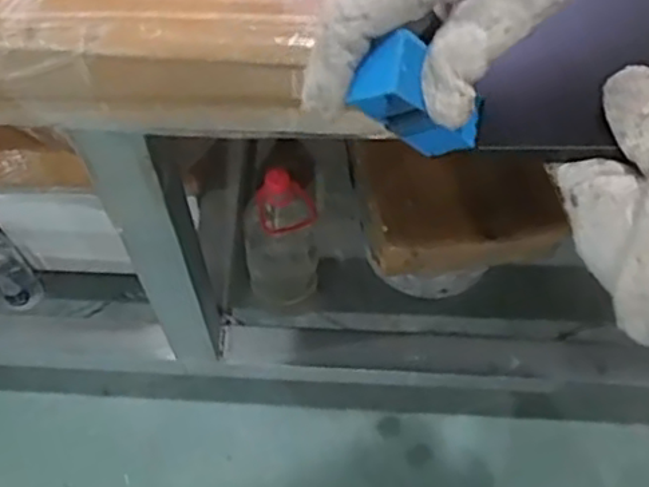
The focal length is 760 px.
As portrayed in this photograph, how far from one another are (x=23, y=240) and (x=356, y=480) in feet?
1.991

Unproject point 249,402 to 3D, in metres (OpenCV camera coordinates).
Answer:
(-0.110, 0.233, 1.117)

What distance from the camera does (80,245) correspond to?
1.139m

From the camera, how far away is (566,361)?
887 mm

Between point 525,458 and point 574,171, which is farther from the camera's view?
point 525,458

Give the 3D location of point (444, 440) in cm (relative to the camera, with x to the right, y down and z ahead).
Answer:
(17.1, 28.1, 110.3)

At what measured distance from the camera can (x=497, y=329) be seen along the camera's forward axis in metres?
1.195

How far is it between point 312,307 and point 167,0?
0.831m

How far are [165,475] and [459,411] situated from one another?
42.7cm

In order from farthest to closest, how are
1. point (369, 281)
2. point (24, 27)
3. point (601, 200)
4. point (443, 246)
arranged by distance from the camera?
1. point (369, 281)
2. point (443, 246)
3. point (24, 27)
4. point (601, 200)

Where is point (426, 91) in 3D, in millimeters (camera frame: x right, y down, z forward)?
(39, -59, 298)

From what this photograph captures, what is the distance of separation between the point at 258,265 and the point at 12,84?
2.170 feet

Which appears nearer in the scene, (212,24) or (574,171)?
(574,171)

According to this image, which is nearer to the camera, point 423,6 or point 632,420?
point 423,6

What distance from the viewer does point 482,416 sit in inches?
43.90

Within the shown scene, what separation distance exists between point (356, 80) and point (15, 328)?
2.354 feet

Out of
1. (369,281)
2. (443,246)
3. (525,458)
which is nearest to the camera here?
(443,246)

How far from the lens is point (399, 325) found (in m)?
1.167

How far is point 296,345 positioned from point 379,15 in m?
0.645

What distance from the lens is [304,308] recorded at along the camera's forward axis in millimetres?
1195

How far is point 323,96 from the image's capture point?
0.302 metres

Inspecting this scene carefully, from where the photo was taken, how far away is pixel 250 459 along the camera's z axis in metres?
1.074

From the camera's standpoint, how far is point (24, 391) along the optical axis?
1124 mm
